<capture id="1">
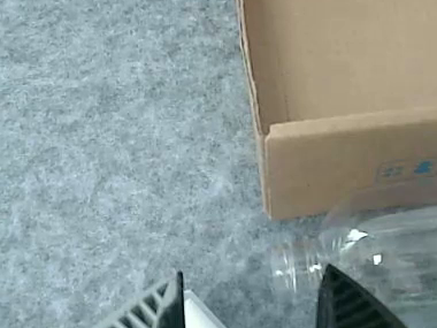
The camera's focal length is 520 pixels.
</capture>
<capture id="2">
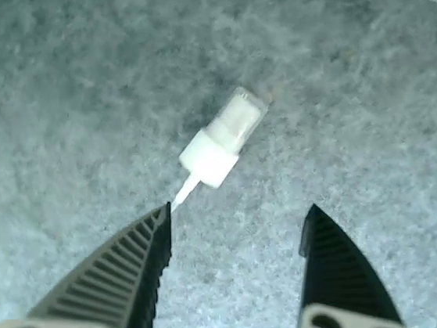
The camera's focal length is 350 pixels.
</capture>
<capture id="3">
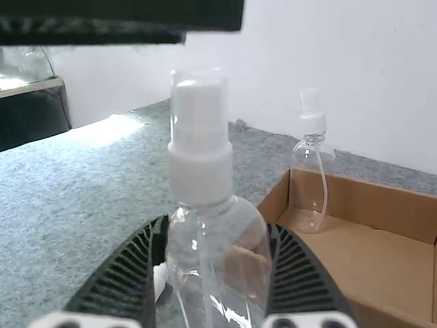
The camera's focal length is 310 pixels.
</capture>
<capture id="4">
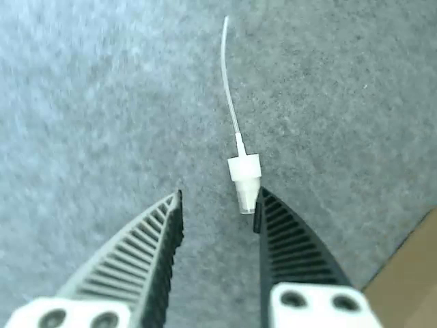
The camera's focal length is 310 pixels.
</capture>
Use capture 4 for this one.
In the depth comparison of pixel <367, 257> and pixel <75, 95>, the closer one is pixel <75, 95>.
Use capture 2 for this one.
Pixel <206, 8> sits 153 mm from the camera.
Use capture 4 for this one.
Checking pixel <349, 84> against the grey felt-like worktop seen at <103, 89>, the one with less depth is the grey felt-like worktop seen at <103, 89>.
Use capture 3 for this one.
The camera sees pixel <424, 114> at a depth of 384 mm.
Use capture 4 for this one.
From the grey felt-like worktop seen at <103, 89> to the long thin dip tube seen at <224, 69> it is 83 mm.
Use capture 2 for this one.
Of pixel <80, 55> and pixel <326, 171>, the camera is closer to pixel <80, 55>.
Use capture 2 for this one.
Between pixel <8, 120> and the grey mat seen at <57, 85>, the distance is 29 mm.
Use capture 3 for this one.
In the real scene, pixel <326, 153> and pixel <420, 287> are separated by 137 mm, point to point.
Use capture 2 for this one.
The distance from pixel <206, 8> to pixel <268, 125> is 62 mm.
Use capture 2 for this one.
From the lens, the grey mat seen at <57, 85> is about 159 mm away.
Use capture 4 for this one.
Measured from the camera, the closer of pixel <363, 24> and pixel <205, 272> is pixel <205, 272>.
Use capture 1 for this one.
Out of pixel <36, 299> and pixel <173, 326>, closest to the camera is pixel <173, 326>.
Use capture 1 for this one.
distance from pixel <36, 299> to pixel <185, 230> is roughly 65 mm
